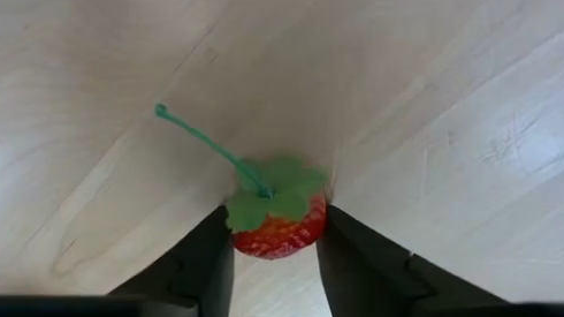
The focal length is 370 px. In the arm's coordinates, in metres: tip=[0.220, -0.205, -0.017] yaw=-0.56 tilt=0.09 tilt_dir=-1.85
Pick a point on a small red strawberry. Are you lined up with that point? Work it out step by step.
Small red strawberry: at (280, 229)
Spot straight below the gripper: (265, 220)
Offset right in the picture ~ 0.002 m
Offset up in the picture ~ 0.006 m (measured parallel to the ground, though from here the point appears below the landing spot)
Picture right, in the arm's axes = (cos(yaw), sin(yaw)) = (cos(-0.56), sin(-0.56)) = (0.847, -0.531)
Picture up, in the arm's axes = (-sin(yaw), cos(yaw)) = (0.531, 0.847)
Move = offset right * picture right + offset up * picture up = 0.002 * (0.847, -0.531) + 0.006 * (0.531, 0.847) = (0.005, 0.004) m
New position = tip + move = (0.220, -0.205) + (0.005, 0.004) = (0.225, -0.201) m
Distance to move = sqrt(0.005**2 + 0.004**2) = 0.006 m
Lined up (within 0.02 m)? 0.006 < 0.02, so yes
